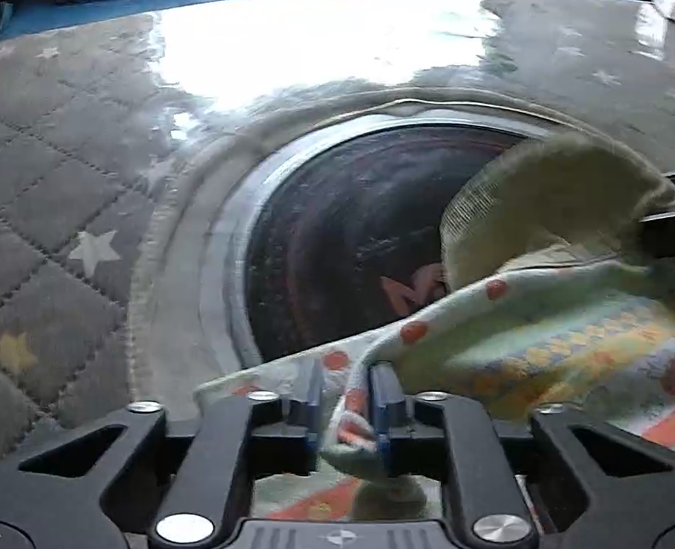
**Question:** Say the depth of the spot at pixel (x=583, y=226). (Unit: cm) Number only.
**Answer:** 21.0

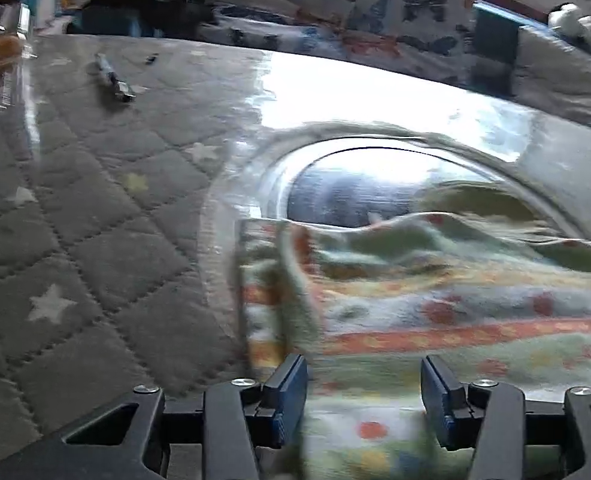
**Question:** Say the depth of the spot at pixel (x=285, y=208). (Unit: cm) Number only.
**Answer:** 28.2

